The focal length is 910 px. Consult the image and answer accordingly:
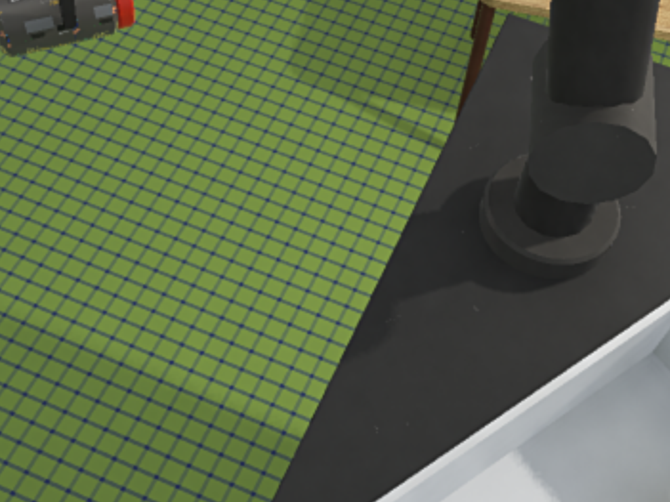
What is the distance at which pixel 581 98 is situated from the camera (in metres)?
0.769

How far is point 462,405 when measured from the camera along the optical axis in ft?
2.806

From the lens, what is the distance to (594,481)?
0.816 meters

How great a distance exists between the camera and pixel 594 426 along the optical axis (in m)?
0.846

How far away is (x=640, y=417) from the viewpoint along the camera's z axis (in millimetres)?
854

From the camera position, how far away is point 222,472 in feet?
5.381

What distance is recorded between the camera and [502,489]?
80.8 cm

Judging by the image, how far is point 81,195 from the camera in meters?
1.969
